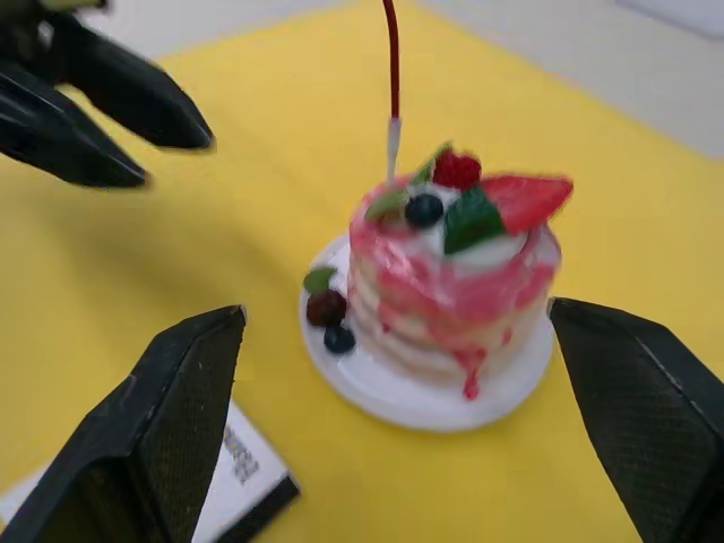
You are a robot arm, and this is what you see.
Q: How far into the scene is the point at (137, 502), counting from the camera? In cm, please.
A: About 6.0 cm
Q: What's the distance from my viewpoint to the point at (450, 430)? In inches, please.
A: About 7.6 in
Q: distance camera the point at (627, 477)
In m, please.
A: About 0.073 m
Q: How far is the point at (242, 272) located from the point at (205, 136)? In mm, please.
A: About 92 mm
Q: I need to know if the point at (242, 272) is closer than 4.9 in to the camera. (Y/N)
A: N
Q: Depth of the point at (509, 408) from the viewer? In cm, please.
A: About 18.8 cm
